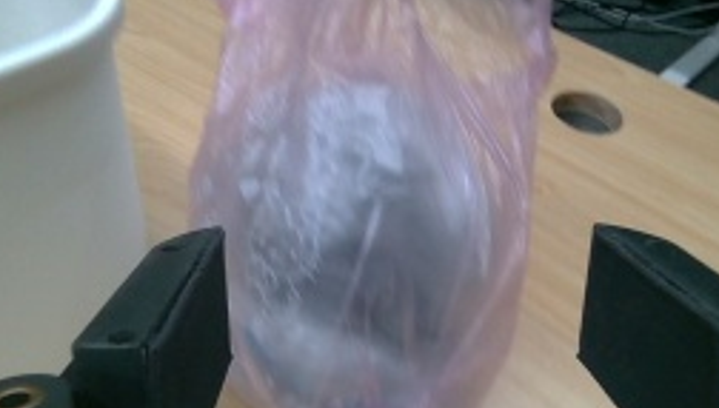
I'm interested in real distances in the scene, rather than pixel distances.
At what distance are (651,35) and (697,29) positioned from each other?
0.176 meters

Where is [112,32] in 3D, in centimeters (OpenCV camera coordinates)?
(-7.2, -5.0, 18.3)

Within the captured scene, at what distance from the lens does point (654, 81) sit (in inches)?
18.72

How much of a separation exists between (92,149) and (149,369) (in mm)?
150

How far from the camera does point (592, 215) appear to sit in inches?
14.30

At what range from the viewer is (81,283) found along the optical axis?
22.8cm

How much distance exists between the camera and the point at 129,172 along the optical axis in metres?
0.223

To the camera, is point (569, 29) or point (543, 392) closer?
point (543, 392)

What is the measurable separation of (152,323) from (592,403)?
25.4 cm

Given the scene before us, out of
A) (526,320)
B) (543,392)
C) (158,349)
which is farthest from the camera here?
(526,320)

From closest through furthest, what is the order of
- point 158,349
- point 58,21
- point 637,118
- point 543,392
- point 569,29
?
point 158,349, point 58,21, point 543,392, point 637,118, point 569,29

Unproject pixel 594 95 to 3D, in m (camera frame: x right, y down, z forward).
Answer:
(0.170, -0.078, 0.453)

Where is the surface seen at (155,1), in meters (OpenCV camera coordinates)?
(-0.158, -0.157, 0.486)

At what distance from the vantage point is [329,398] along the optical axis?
0.584ft

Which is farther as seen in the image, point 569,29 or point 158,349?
point 569,29

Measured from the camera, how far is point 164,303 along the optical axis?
2.96 inches

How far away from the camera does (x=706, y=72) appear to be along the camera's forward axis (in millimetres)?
1787

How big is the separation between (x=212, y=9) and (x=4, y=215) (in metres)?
0.338

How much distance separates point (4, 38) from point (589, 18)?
1958 mm

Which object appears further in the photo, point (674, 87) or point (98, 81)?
point (674, 87)

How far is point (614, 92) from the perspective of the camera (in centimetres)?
45.8

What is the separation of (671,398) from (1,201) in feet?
0.589

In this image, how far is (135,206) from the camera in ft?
0.772
